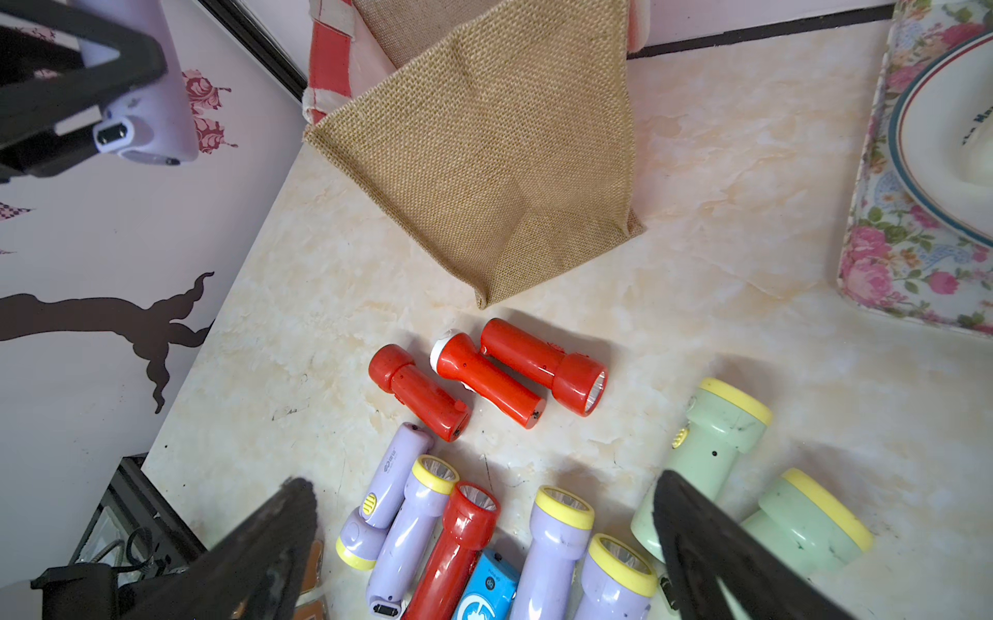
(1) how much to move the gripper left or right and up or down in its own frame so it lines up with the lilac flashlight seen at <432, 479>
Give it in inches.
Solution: Left by 1.9 inches / down by 7.5 inches
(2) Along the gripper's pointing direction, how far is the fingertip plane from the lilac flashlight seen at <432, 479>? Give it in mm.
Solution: Roughly 150 millimetres
